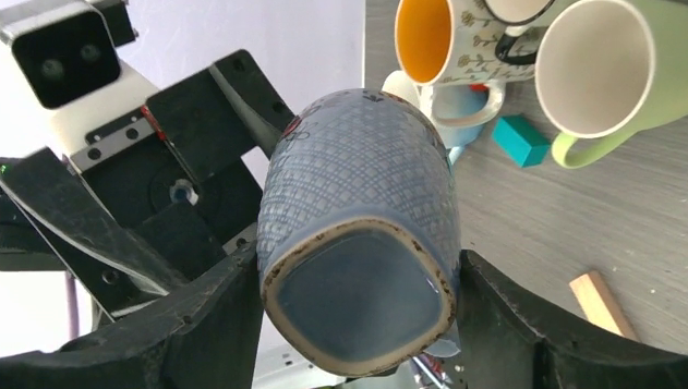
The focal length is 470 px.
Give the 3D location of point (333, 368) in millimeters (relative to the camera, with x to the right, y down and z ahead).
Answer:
(-3, 47, 127)

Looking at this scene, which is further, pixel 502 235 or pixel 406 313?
pixel 502 235

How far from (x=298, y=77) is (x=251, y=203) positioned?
565 millimetres

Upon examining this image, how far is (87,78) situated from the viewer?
233mm

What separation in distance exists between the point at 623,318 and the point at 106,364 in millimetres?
423

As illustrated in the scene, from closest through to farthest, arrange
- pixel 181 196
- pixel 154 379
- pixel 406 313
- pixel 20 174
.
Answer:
pixel 154 379
pixel 406 313
pixel 20 174
pixel 181 196

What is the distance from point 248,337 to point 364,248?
0.034 m

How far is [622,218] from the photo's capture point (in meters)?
0.369

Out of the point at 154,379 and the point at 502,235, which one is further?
the point at 502,235

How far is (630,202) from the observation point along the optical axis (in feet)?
1.181

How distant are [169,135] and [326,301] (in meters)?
0.153

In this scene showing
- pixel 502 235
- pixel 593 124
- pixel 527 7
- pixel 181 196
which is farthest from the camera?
pixel 502 235

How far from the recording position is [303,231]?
11.1 centimetres

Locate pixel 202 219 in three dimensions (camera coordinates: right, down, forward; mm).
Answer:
(-71, 13, 242)

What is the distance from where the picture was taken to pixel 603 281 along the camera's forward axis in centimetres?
39.3

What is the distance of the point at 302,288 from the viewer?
11.6 cm

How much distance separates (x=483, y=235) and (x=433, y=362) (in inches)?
8.96

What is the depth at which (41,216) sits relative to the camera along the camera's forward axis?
0.194 m

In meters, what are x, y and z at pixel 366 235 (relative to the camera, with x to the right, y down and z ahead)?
(0.006, 0.010, 0.110)

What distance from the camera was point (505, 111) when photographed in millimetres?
468

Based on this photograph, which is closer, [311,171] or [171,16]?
[311,171]

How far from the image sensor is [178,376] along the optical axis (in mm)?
71

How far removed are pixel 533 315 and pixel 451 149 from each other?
0.455m
